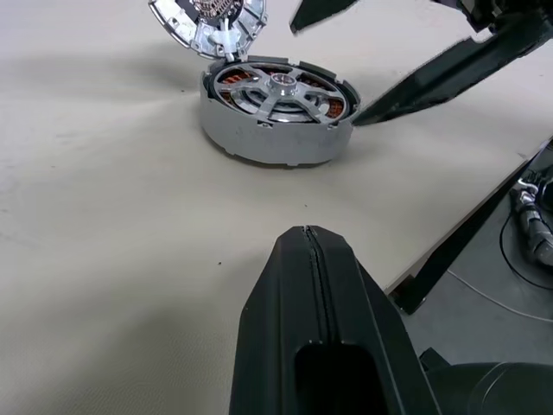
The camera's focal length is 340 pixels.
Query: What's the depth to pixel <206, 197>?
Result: Approximately 0.162m
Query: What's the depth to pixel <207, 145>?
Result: Approximately 0.194m
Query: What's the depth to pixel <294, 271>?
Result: Approximately 0.070m
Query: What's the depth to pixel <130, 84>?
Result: Approximately 0.230m
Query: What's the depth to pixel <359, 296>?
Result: Approximately 0.065m
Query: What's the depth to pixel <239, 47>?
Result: Approximately 0.218m
